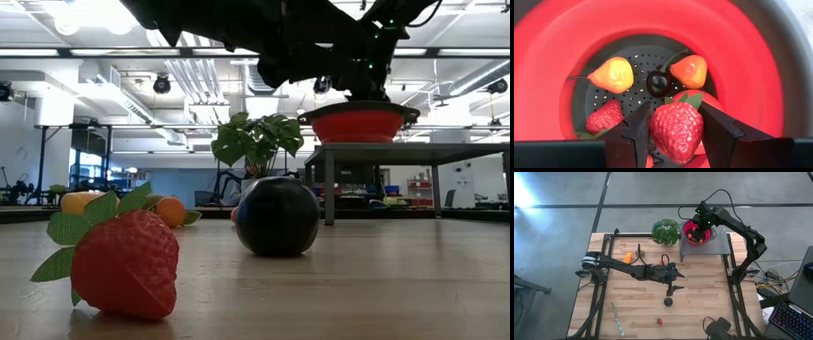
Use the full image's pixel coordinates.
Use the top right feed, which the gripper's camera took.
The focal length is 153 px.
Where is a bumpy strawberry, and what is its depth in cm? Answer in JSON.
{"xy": [674, 125], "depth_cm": 8.0}
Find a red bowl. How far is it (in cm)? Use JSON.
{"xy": [747, 70], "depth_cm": 11.3}
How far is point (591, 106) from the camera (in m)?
0.143
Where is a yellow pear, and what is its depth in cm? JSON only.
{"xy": [613, 74], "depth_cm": 12.3}
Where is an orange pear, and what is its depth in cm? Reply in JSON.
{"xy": [690, 70], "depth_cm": 13.0}
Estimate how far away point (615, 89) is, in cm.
12.7
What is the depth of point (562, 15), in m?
0.095
